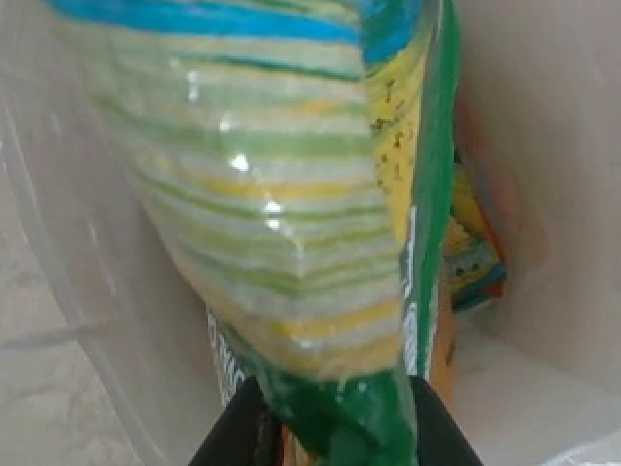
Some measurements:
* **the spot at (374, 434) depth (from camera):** 2.8 in.
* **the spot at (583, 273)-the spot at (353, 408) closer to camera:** The spot at (353, 408).
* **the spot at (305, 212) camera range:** 2.6 in.
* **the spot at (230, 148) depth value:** 2.5 in.
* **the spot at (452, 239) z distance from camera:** 15.1 in.
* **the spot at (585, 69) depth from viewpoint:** 9.8 in.
